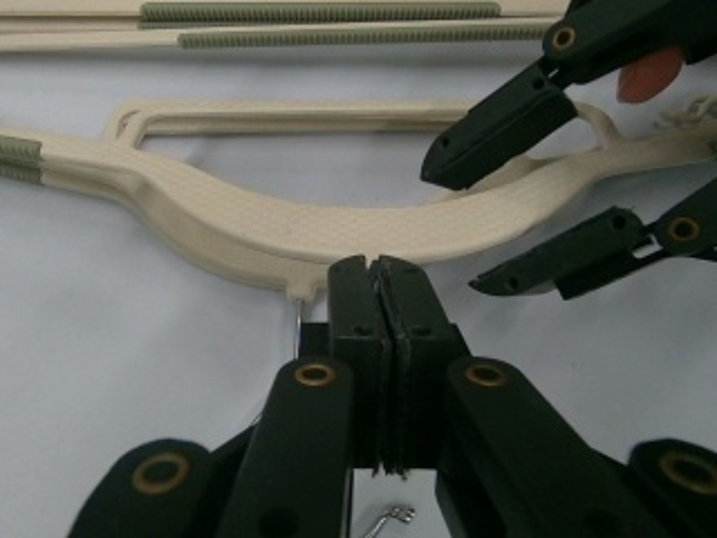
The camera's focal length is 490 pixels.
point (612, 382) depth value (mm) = 160
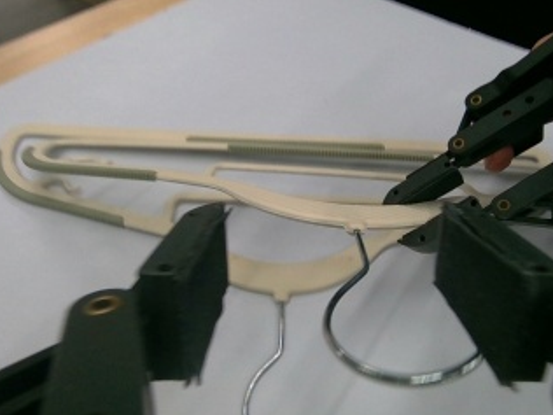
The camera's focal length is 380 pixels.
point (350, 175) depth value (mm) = 277
